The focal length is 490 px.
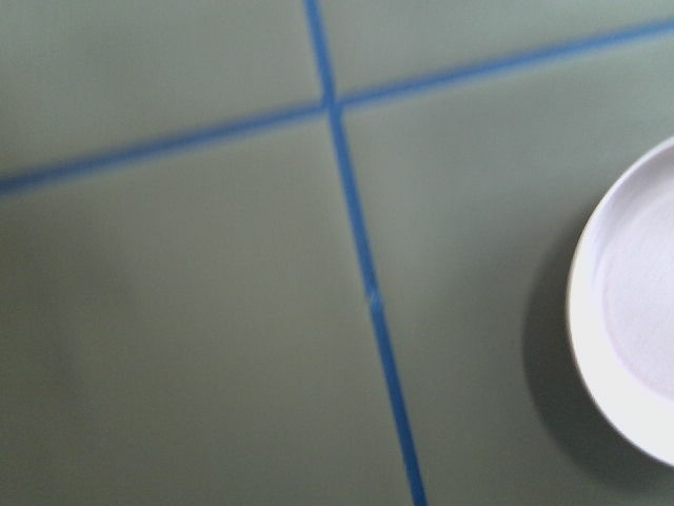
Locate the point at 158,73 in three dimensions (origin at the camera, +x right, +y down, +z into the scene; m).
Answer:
(-0.124, -0.127, 0.339)

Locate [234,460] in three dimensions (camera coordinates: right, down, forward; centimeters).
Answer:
(-7.4, 14.6, 35.0)

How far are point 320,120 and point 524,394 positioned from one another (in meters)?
0.241

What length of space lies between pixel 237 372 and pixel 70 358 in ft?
0.392

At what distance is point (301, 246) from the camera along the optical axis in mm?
344

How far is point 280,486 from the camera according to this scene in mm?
351

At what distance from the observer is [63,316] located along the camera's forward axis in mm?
346

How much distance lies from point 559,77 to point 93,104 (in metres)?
0.325

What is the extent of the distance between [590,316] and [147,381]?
1.024ft

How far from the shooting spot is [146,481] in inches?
13.81

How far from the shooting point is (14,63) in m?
0.339

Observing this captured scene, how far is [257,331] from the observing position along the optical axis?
347 mm

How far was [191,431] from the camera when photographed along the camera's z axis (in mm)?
350

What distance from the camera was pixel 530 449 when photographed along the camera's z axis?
0.350 meters

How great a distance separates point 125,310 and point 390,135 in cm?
22.3

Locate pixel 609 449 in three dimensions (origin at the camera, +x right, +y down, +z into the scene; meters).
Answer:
(0.195, 0.139, 0.350)

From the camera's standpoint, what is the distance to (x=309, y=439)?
0.350 meters
